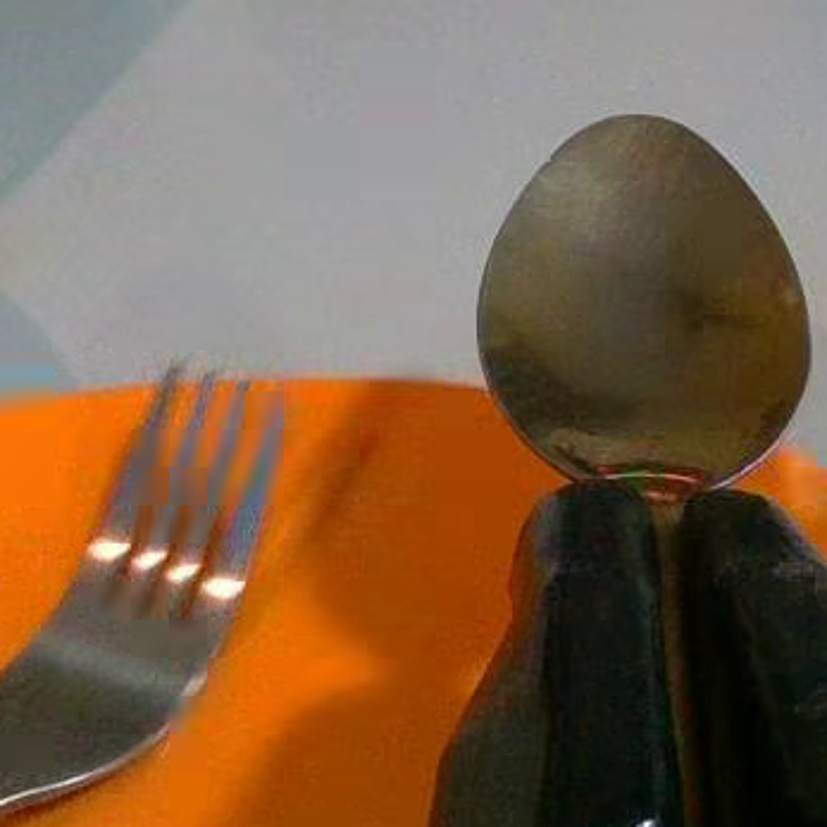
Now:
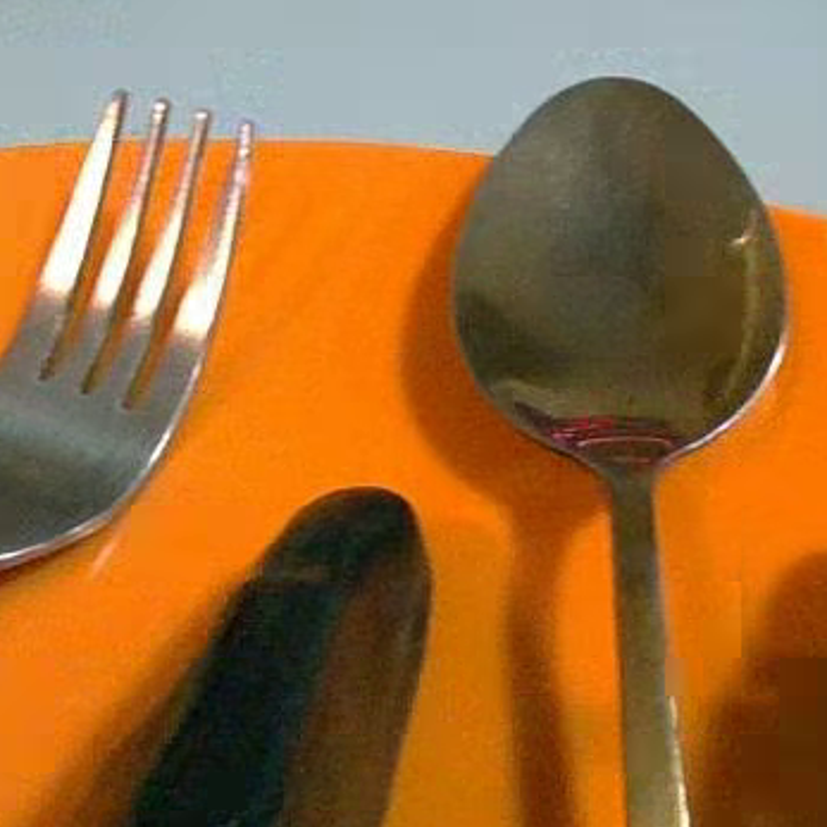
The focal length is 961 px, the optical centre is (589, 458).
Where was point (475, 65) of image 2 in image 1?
[449, 301]
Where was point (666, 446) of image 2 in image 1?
moved
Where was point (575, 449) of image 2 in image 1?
moved
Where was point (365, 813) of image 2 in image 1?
on the gripper
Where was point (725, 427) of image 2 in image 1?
moved
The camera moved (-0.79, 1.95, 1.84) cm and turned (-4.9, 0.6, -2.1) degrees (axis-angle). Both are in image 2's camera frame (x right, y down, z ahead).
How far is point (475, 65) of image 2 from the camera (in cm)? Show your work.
Same point in image 1: (449, 301)
Lens distortion: small
With the camera's turn undone = (449, 301) rotated by (4.9, -0.6, 2.1) degrees = (444, 210)
Parallax in y = 210 - 65 = 145 px
Pixels from centre = 210 - 458 = -248 px
Depth = (focal length · move down - pixels from centre · move ahead) / parallax = (961 · 1.95 - (-248) · 1.84) / 145 = (1873.95 - (-456.32)) / 145 = 2330.27 / 145 = 16.1 cm
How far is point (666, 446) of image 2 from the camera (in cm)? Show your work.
Same point in image 1: it moved, so can't triangulate
Estimated depth ≈ 10.8 cm
